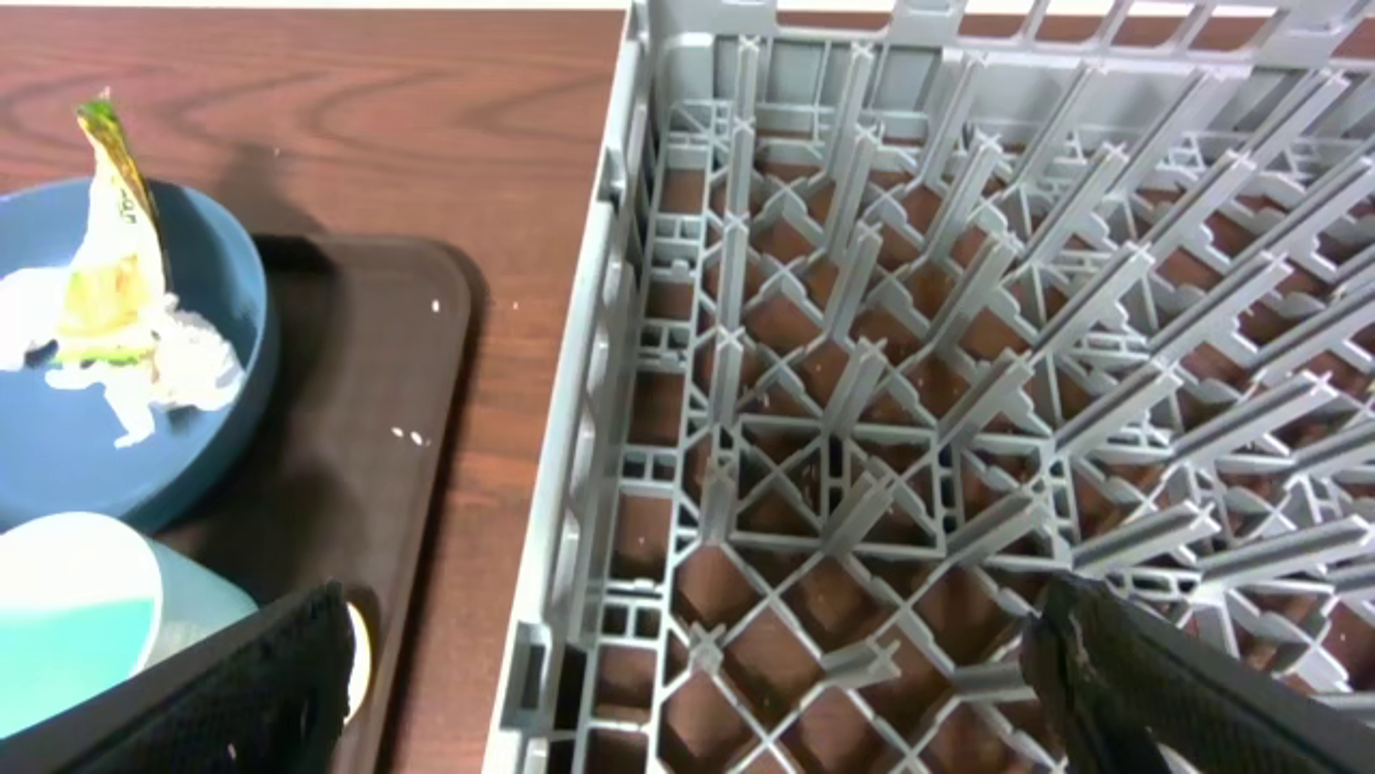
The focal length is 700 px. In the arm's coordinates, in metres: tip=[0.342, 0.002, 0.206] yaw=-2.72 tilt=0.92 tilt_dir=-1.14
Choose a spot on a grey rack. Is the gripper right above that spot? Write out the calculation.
Grey rack: at (967, 353)
Spot straight below the gripper: (692, 717)
Offset right in the image ≈ 0.138 m
Offset up in the image ≈ 0.164 m
Image right, in the arm's axes = (cos(yaw), sin(yaw)) = (cos(-2.72), sin(-2.72)) = (-0.912, -0.409)
Image up, in the arm's axes = (-sin(yaw), cos(yaw)) = (0.409, -0.912)
Move = offset right × image right + offset up × image up = 0.138 × (-0.912, -0.409) + 0.164 × (0.409, -0.912) = (-0.059, -0.206) m
Target = tip + move = (0.342, 0.002) + (-0.059, -0.206) = (0.283, -0.204) m
Length of the move = √((-0.059)² + (-0.206)²) = 0.214 m
Lined up (within 0.02 m)? 0.214 ≥ 0.02, so no
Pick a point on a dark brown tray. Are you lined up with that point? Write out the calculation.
Dark brown tray: at (312, 517)
Spot straight below the gripper: (692, 717)
Offset right in the image ≈ -0.175 m
Offset up in the image ≈ 0.082 m
Image right, in the arm's axes = (cos(yaw), sin(yaw)) = (cos(-2.72), sin(-2.72)) = (-0.912, -0.409)
Image up, in the arm's axes = (-sin(yaw), cos(yaw)) = (0.409, -0.912)
Move = offset right × image right + offset up × image up = -0.175 × (-0.912, -0.409) + 0.082 × (0.409, -0.912) = (0.193, -0.003) m
Target = tip + move = (0.342, 0.002) + (0.193, -0.003) = (0.535, -0.001) m
Length of the move = √(0.193² + (-0.003)²) = 0.193 m
Lined up (within 0.02 m)? 0.193 ≥ 0.02, so no
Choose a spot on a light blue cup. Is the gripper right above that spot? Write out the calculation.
Light blue cup: at (112, 603)
Spot straight below the gripper: (692, 717)
Offset right in the image ≈ -0.223 m
Offset up in the image ≈ 0.035 m
Image right, in the arm's axes = (cos(yaw), sin(yaw)) = (cos(-2.72), sin(-2.72)) = (-0.912, -0.409)
Image up, in the arm's axes = (-sin(yaw), cos(yaw)) = (0.409, -0.912)
Move = offset right × image right + offset up × image up = -0.223 × (-0.912, -0.409) + 0.035 × (0.409, -0.912) = (0.218, 0.059) m
Target = tip + move = (0.342, 0.002) + (0.218, 0.059) = (0.560, 0.061) m
Length of the move = √(0.218² + 0.059²) = 0.226 m
Lined up (within 0.02 m)? 0.226 ≥ 0.02, so no
